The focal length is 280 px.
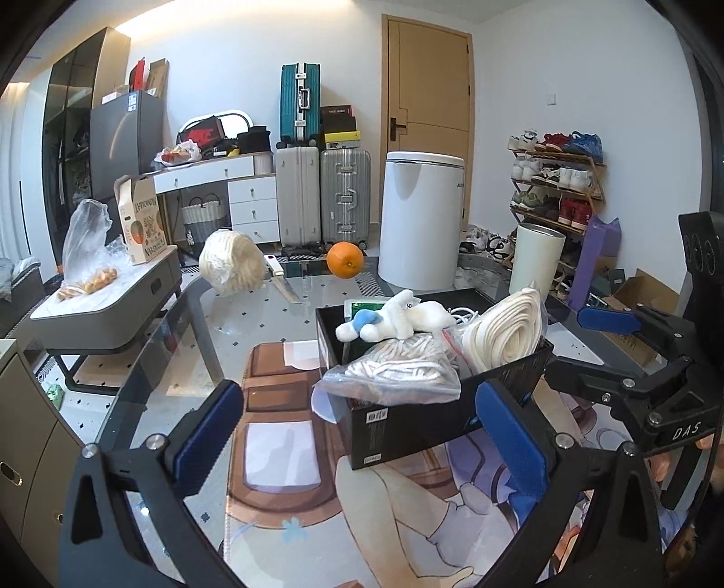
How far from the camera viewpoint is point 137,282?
699 millimetres

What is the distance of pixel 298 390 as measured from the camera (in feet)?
0.826

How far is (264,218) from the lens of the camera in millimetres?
1813

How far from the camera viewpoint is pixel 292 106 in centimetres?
148.7

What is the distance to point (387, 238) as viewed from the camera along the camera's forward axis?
1.514 ft

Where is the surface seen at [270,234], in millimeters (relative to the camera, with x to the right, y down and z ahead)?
(-652, -474, 1893)

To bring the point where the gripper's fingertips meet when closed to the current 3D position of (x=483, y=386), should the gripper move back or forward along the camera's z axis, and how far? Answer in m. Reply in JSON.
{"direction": "back", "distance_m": 0.027}

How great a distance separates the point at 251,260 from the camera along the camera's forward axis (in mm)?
441

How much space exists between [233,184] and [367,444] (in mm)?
1939

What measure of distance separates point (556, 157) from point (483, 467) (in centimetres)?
177.7

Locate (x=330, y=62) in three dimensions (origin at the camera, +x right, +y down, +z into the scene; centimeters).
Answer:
(-25.5, -197.1, 166.3)

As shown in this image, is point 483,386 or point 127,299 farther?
point 127,299

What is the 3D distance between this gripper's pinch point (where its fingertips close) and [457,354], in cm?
8.8

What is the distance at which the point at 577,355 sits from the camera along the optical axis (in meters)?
0.286

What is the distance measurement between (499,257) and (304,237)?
1.461 meters

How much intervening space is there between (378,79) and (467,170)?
47.61 inches

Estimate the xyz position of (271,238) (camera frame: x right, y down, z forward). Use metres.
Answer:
(-0.645, -0.453, 1.907)

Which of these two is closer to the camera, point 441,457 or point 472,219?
point 441,457

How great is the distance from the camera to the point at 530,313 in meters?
0.195

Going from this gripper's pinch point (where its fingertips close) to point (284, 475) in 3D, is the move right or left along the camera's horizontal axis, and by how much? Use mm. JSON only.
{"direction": "left", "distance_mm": 56}

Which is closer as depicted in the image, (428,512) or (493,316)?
(428,512)

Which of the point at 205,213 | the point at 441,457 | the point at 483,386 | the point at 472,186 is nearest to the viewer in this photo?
the point at 483,386

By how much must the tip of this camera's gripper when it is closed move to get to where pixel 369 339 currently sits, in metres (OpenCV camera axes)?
(0.007, -0.006, 0.074)

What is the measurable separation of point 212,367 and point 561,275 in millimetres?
1831

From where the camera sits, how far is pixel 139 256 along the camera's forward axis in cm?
81.9

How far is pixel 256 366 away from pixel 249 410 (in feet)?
0.207

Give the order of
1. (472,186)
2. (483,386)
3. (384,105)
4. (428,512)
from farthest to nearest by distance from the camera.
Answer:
1. (472,186)
2. (384,105)
3. (428,512)
4. (483,386)
